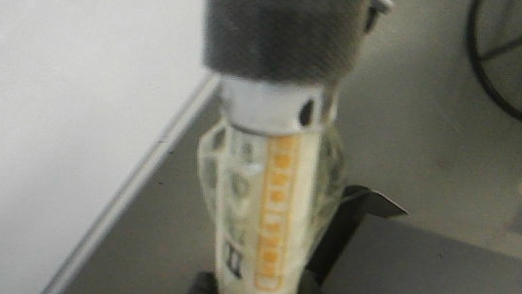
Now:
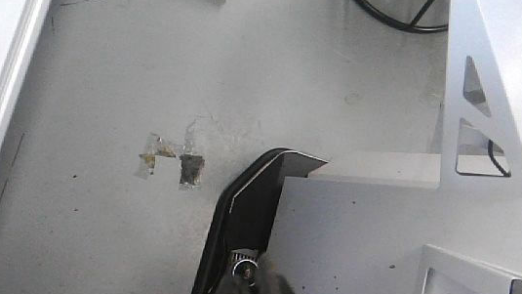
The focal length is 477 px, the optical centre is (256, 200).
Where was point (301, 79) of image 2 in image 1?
[403, 130]
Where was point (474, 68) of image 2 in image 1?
out of view
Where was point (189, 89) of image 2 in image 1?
hidden
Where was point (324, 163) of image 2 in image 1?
[402, 212]
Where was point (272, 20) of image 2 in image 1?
[394, 67]
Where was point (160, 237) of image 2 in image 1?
hidden
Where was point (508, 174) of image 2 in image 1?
out of view
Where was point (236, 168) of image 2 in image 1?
hidden
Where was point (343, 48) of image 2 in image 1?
[451, 114]
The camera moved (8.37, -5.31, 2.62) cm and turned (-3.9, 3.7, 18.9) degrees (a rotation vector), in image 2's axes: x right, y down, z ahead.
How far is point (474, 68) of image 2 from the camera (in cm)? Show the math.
Match in image 1: out of view, so can't triangulate
Estimated depth ≈ 38.8 cm
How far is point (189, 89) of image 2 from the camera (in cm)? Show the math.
Match in image 1: hidden, so can't triangulate
Estimated depth ≈ 101.7 cm
